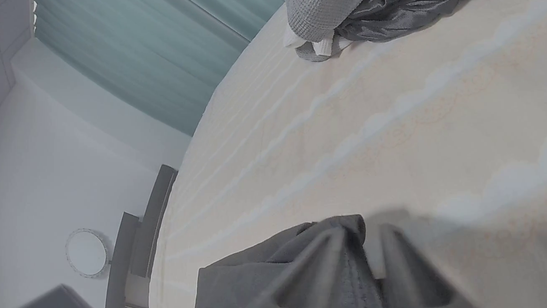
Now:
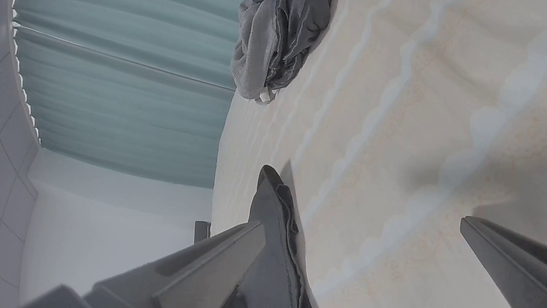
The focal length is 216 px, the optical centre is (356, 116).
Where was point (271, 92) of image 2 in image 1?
[337, 44]
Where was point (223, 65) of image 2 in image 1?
[248, 11]
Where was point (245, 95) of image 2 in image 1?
[298, 27]
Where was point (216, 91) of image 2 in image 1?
[230, 36]
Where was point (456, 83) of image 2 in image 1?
out of view
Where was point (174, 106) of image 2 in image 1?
[181, 38]
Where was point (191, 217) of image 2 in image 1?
[160, 159]
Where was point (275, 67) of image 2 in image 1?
out of view
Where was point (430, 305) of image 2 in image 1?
out of view
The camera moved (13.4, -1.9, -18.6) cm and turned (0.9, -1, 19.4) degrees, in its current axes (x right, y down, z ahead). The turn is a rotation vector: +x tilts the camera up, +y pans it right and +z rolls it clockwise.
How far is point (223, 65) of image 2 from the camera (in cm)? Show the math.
In image 1: (248, 11)
Lens distortion: too large to triangulate
Depth by eye ≈ 158.8 cm
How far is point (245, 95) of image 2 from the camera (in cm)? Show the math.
In image 1: (298, 27)
Lens distortion: too large to triangulate
Depth by eye ≈ 37.8 cm
